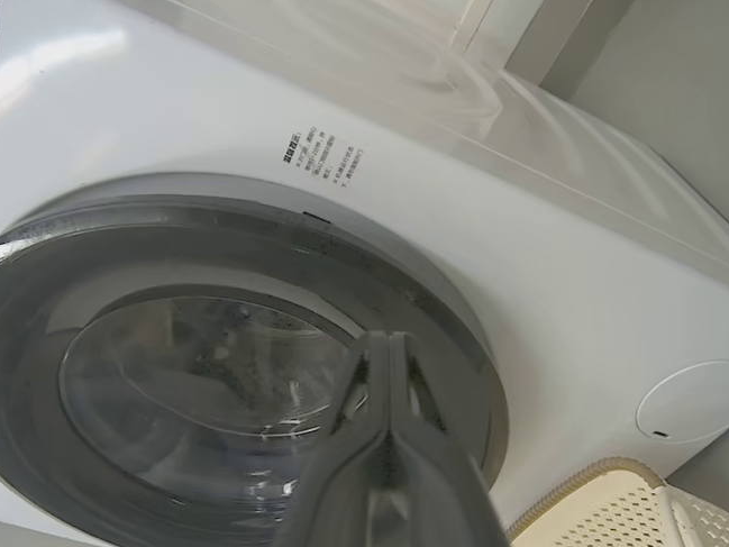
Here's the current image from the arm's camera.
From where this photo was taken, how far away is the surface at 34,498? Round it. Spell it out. forty-nine centimetres
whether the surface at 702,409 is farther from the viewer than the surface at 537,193 yes
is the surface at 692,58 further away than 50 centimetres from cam yes
